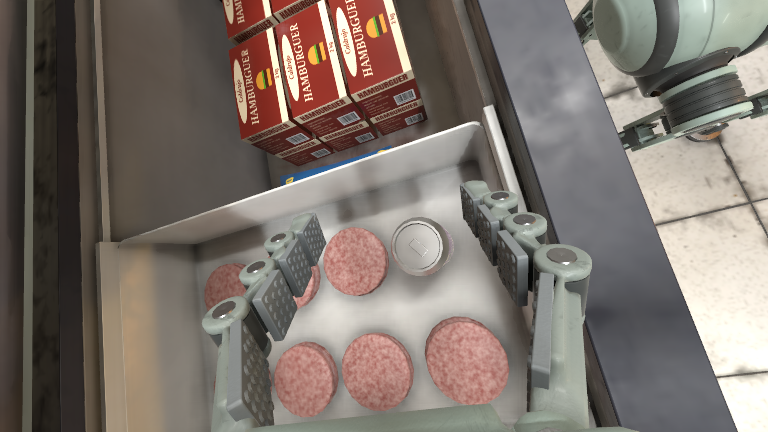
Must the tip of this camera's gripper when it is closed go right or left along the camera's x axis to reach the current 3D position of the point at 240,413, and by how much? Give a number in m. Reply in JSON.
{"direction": "left", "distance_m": 0.037}

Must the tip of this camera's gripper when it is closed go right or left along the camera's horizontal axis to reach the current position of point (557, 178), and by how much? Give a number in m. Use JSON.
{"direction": "right", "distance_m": 0.127}

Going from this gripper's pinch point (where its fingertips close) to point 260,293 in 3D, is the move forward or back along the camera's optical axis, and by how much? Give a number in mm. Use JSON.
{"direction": "back", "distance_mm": 49}

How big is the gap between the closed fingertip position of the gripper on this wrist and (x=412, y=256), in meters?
0.15

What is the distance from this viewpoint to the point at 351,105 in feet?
1.94

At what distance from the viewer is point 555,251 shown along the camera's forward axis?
84mm

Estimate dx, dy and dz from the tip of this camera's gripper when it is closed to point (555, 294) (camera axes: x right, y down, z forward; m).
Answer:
(0.042, 0.015, -0.078)

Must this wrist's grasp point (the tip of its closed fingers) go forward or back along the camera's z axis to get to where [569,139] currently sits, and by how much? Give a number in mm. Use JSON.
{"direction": "forward", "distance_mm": 57}

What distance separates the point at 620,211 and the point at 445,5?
1.348ft

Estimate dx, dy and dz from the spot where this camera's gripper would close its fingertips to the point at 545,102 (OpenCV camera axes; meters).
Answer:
(0.123, -0.094, 0.064)

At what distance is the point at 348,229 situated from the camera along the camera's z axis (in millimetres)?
423

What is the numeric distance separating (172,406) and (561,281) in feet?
1.98

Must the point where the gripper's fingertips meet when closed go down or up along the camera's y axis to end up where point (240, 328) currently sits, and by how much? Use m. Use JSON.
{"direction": "down", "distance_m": 0.030}

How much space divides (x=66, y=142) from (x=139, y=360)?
1.136 feet

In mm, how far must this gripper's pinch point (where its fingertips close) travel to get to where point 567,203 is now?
143

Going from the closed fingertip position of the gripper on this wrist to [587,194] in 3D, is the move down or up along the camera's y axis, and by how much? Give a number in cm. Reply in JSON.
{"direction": "up", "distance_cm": 2.1}

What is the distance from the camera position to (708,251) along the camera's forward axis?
33.63 inches

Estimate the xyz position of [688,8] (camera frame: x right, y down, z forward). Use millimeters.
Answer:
(445, -303, 401)

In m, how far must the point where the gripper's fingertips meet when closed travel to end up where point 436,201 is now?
0.28

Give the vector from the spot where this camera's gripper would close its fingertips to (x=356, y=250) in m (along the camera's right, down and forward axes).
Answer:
(-0.044, 0.047, 0.265)
